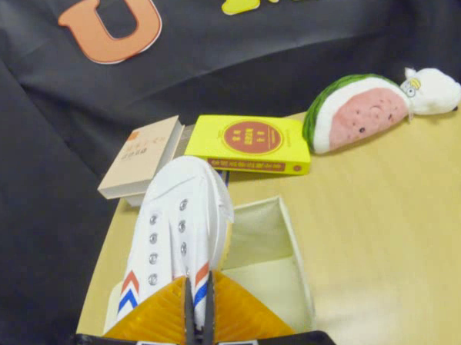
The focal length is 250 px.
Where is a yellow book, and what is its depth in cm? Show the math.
Pixel: (250, 144)
Endpoints: (189, 139), (307, 147)
Size in pixels = √((307 − 189)² + (147 − 139)²) = 118 px
Physical size ≈ 26.0 cm
Distance = focal length × physical size ÷ size in pixels = 250 × 26.0 ÷ 118 = 55.1 cm
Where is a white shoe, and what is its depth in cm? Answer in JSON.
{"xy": [179, 230], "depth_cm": 15.9}
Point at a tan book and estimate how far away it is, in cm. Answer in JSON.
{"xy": [140, 161], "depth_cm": 55.1}
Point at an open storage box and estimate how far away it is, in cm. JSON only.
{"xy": [275, 251], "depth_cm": 33.5}
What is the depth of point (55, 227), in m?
0.763
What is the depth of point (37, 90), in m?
0.707
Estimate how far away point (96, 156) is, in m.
0.895
